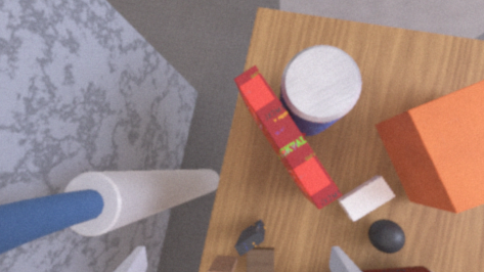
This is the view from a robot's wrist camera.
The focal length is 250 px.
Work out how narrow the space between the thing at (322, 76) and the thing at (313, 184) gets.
0.005 m
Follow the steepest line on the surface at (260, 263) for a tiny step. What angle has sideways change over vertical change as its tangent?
90 deg
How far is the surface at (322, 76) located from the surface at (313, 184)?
0.101 m
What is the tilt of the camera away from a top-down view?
10 deg
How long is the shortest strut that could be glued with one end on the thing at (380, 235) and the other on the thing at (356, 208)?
0.013 m
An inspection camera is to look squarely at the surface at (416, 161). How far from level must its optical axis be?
0 deg
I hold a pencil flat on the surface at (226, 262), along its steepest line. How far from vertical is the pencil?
0 deg
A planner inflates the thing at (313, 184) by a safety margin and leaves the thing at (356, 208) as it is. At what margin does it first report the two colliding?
0.028 m
